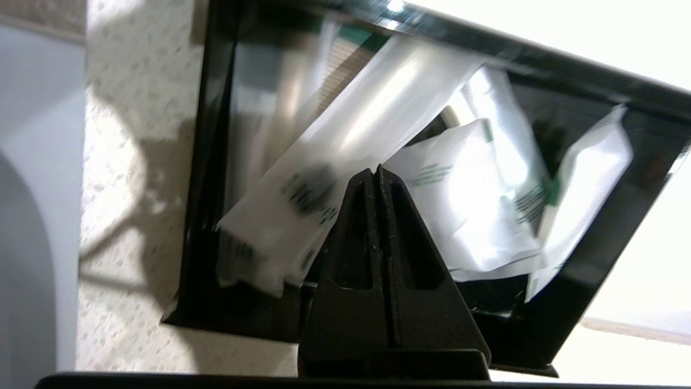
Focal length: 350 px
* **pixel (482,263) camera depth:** 15.8cm.
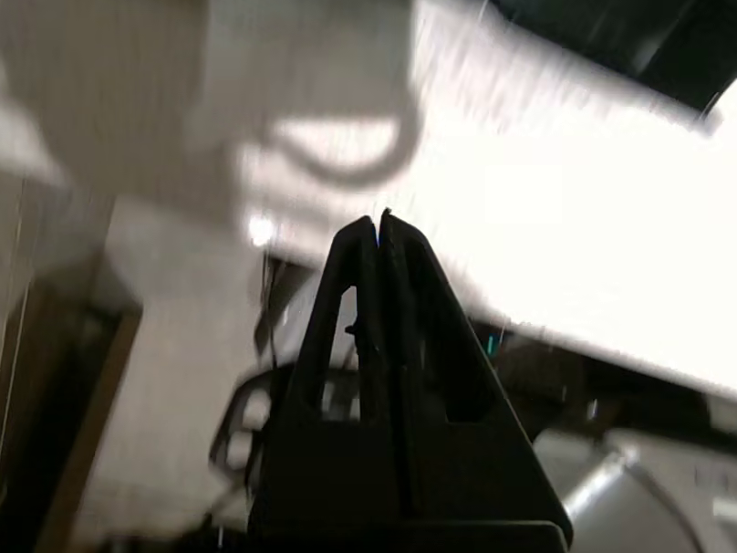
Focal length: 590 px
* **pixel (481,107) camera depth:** 23.7cm.
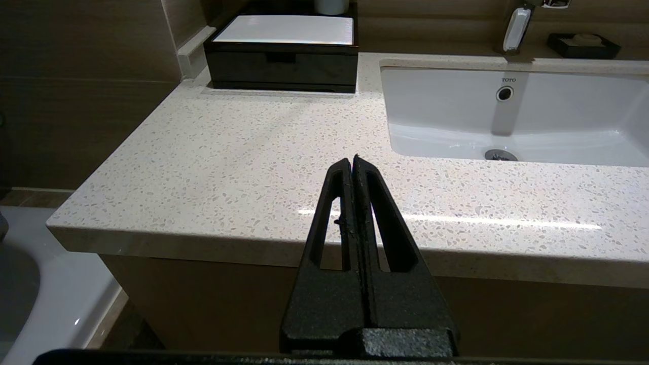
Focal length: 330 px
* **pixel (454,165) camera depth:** 34.8cm.
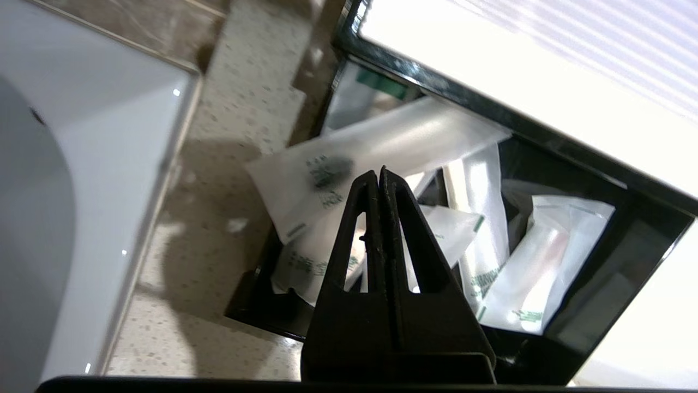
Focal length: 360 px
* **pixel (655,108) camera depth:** 15.5cm.
